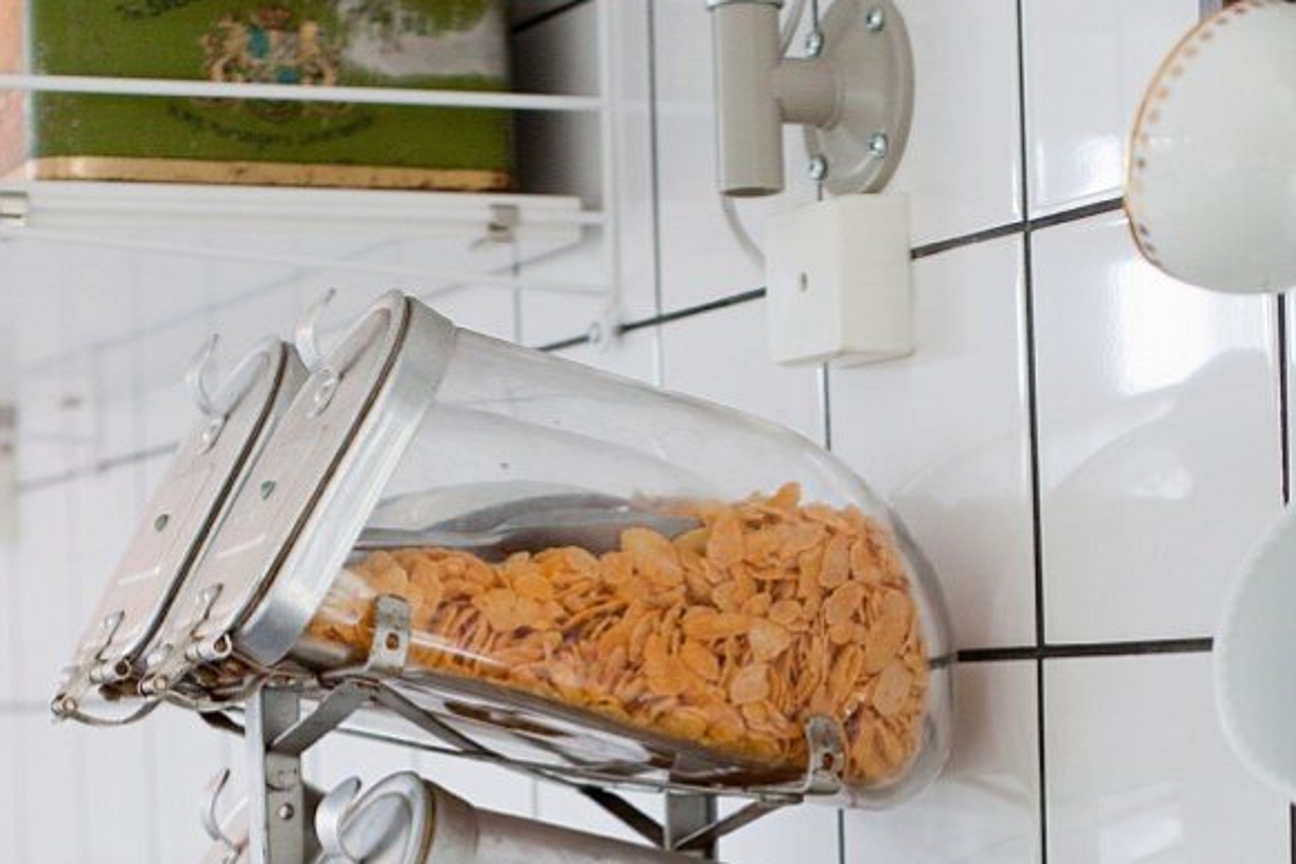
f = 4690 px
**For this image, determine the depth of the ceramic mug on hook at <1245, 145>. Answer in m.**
about 1.22 m

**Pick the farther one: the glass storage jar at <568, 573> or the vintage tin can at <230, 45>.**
the vintage tin can

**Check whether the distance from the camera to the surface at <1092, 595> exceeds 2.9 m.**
no

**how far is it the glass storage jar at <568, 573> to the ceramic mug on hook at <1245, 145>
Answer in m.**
about 0.27 m

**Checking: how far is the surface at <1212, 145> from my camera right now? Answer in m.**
about 1.22 m

